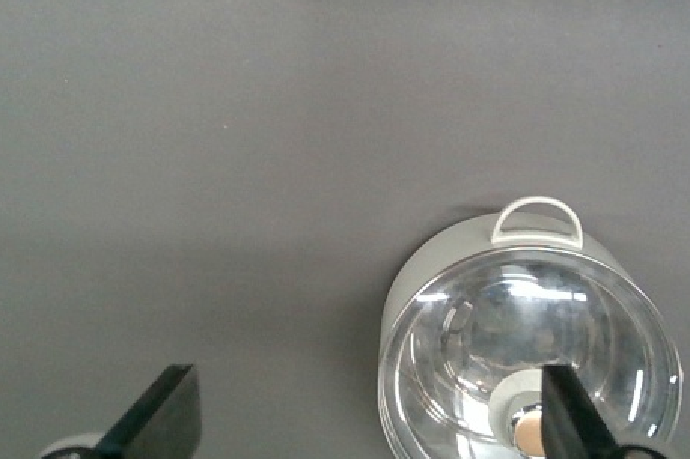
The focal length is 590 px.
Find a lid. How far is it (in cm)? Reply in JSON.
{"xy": [519, 309], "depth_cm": 57.3}
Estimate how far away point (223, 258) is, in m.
0.591
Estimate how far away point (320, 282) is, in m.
0.592
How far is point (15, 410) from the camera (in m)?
0.623
